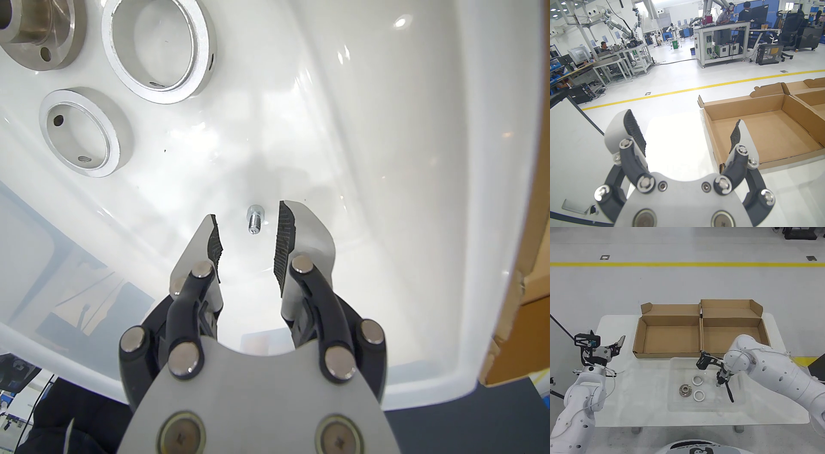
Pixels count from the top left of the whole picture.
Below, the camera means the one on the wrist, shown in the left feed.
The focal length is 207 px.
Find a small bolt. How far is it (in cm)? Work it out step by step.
Position in the image: (254, 221)
Endpoints: (255, 204), (255, 234)
Apparent span = 234 − 204 = 30 px
Actual span ≈ 2.1 cm
Distance from the camera = focal length × actual span / apparent span = 207 × 2.1 / 30 = 14.5 cm
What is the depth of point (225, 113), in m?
0.112
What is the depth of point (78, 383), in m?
0.109
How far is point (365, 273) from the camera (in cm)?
18.6
